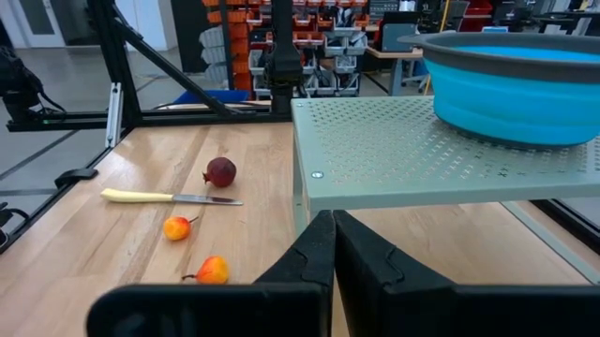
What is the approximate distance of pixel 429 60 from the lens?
0.275 metres

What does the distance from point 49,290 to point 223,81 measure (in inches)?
103.12

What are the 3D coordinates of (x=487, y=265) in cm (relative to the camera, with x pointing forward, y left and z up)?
(34.7, -21.6, -11.1)

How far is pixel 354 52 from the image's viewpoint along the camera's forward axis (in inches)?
85.29

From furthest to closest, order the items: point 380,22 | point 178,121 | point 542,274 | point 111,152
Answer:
point 380,22 > point 178,121 > point 111,152 > point 542,274

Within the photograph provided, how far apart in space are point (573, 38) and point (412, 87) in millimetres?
3959

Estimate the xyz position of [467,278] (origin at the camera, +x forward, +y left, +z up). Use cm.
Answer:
(33.1, -18.4, -12.1)

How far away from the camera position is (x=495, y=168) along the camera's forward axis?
0.772 ft

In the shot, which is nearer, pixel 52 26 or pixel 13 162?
pixel 13 162

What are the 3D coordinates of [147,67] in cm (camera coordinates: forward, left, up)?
(427.9, 219.1, 145.4)

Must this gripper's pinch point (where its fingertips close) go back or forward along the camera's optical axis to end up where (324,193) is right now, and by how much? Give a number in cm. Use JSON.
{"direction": "forward", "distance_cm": 9.8}

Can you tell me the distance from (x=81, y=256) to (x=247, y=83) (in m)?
2.440

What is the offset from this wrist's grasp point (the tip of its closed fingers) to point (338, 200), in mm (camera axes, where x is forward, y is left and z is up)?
(97, -15, -3)

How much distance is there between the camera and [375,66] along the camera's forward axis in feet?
12.096

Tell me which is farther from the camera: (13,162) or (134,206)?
(13,162)

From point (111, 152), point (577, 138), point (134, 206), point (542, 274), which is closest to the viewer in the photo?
point (577, 138)

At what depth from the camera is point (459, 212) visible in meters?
0.438

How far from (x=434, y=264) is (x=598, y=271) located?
0.600ft

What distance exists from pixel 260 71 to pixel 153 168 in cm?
191.0

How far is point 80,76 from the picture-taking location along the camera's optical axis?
12.804ft

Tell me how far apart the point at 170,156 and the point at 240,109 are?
0.253 meters

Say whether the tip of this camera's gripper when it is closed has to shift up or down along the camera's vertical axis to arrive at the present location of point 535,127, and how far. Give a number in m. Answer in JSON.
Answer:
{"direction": "up", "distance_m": 0.052}

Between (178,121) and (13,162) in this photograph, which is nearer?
(178,121)

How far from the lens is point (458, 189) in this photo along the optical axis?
211 mm

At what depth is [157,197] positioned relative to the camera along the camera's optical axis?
45.3cm

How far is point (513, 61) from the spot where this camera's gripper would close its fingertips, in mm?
204

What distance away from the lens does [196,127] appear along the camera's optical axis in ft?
2.372
